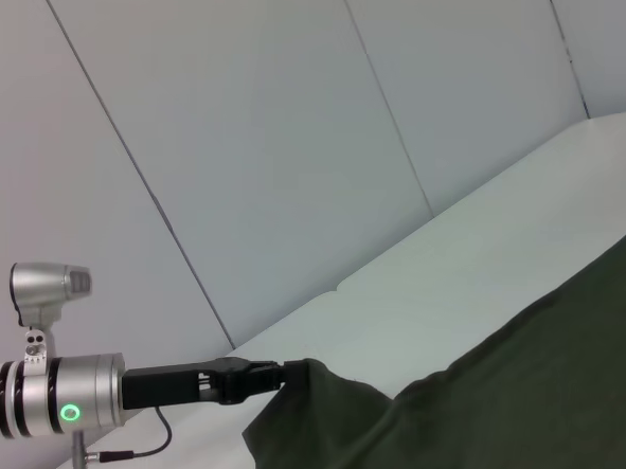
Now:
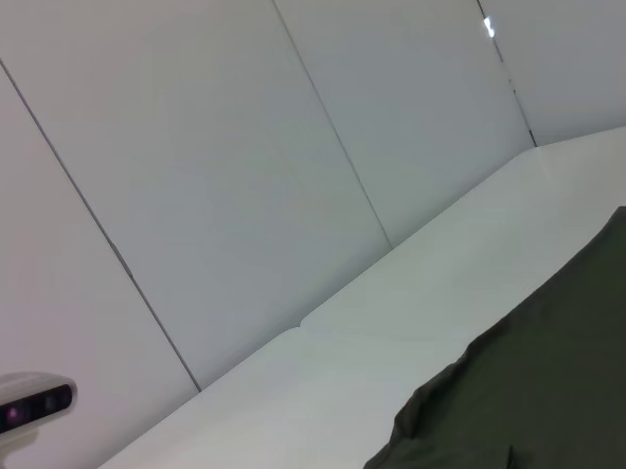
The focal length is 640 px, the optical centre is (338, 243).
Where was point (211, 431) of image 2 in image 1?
hidden
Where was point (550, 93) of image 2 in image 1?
[608, 62]
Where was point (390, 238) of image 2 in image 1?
[432, 206]
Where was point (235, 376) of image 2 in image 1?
[271, 336]
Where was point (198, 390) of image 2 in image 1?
[233, 347]
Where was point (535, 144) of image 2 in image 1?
[588, 115]
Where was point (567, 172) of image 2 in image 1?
[622, 145]
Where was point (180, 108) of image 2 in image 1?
[226, 63]
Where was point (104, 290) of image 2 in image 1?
[145, 244]
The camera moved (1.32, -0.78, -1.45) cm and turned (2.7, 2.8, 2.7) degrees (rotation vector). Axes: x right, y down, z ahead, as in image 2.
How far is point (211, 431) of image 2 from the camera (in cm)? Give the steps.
Match in image 1: hidden, so can't triangulate
Depth ≈ 71.4 cm
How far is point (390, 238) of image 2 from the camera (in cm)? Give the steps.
Match in image 1: (432, 206)
Lens distortion: small
With the camera's turn undone = (432, 206) rotated by (-2.7, -2.8, -2.7) degrees = (399, 233)
Shift in x = 399 − 390 = 9 px, too small to triangulate
Depth ≈ 107.7 cm
